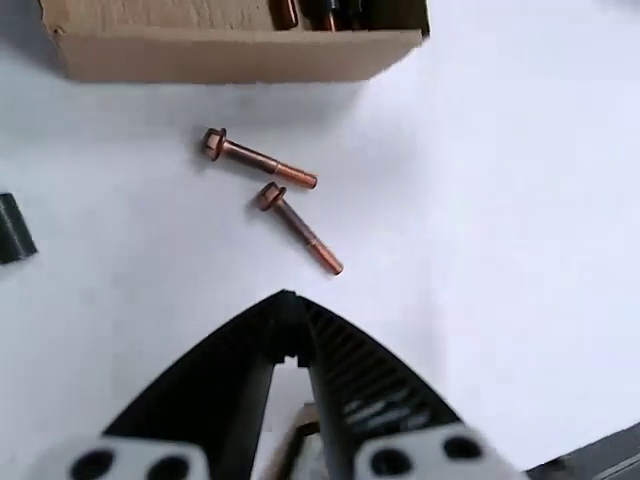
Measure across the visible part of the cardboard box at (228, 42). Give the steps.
Real size ≈ 18.2 cm
Opposite edges: (55, 42), (420, 42)
Size in pixels = 420 - 55 = 365 px
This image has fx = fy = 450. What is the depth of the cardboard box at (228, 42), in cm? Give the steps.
Distance = focal length · real size / size in pixels = 450 · 18.2 / 365 = 22.4 cm
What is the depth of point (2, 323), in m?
0.233
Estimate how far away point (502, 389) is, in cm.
35.0
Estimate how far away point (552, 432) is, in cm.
36.6
